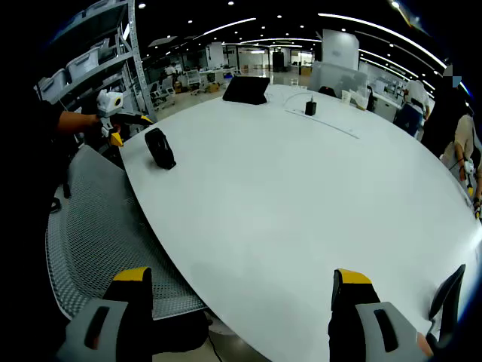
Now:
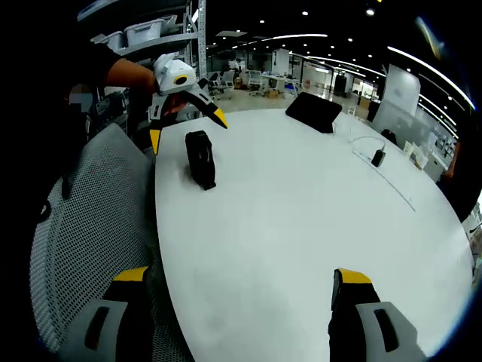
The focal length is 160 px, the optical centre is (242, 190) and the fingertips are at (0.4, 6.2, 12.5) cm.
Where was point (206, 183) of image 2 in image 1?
[168, 165]
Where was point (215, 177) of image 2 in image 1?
[174, 159]
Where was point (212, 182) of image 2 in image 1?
[172, 162]
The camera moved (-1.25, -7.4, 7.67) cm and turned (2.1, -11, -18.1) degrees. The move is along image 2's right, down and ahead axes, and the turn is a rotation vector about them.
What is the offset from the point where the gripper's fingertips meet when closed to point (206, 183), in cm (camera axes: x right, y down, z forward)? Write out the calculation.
Match in image 1: (168, 165)
Lens distortion: too large to triangulate
Estimated depth ≈ 28.8 cm
Right of the camera = (x - centre x) * depth / focal length = (206 - 242) * 28.8 / 160 = -6.5 cm
Down from the camera = (y - centre y) * depth / focal length = (183 - 190) * 28.8 / 160 = -1.3 cm
Offset = (right, down, depth) - fingertips = (-6.5, -1.3, 28.8) - (0.4, 6.2, 12.5) = (-6.9, -7.5, 16.3) cm
Between the fingers? no
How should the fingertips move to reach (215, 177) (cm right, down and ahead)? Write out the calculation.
Match in image 1: (174, 159)
Lens distortion: too large to triangulate
Estimated depth ≈ 31.3 cm
Right of the camera ≈ -5.5 cm
Down from the camera ≈ -2.6 cm
Offset = (right, down, depth) - fingertips = (-5.5, -2.6, 31.3) - (0.4, 6.2, 12.5) = (-5.9, -8.8, 18.8) cm
Between the fingers? no
